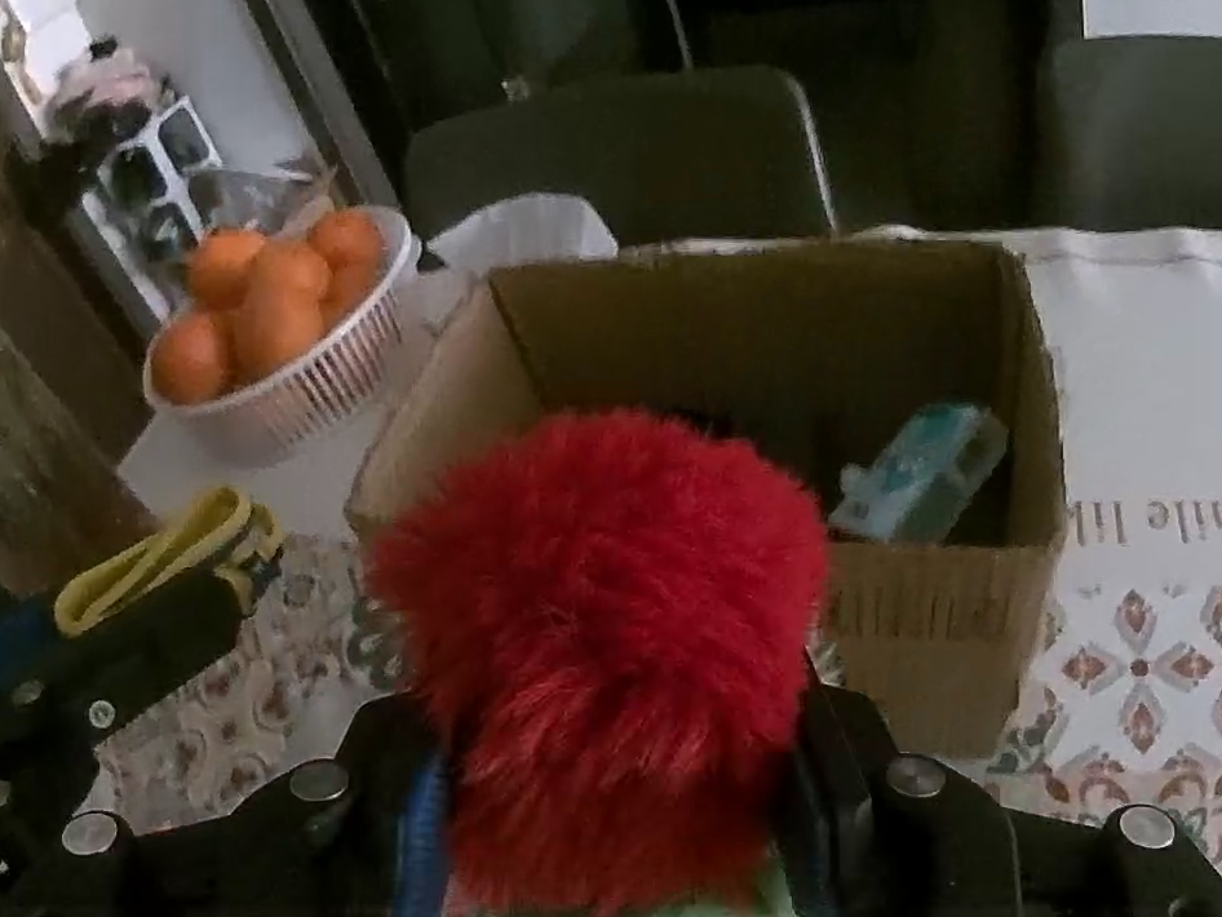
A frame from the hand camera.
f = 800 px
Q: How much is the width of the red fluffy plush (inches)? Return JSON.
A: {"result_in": 1.9}
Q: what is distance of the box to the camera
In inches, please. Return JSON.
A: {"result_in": 13.2}
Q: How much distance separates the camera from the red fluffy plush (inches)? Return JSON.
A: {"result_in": 3.5}
